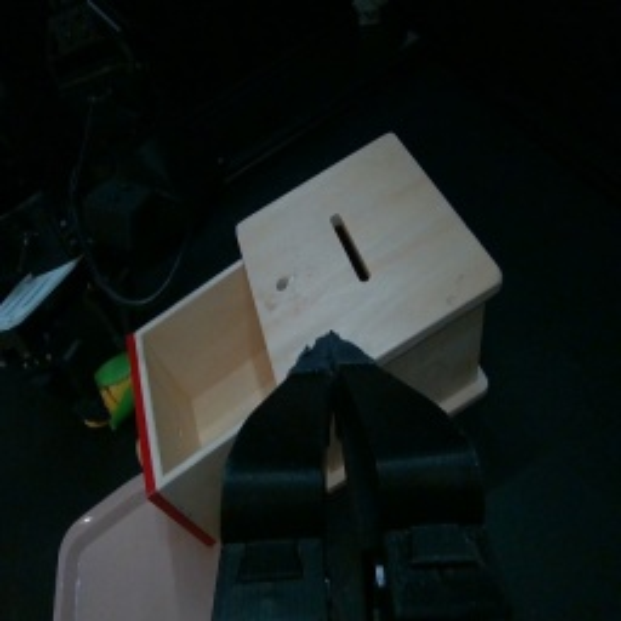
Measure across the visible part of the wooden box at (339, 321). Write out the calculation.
Actual span ~ 24.8 cm
Edges: (141, 440), (474, 241)
Span in pixels = sqrt((474 - 141)**2 + (440 - 241)**2) = 388 px
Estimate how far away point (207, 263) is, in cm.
49.3
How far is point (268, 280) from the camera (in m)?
0.286
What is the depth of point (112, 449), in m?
0.389
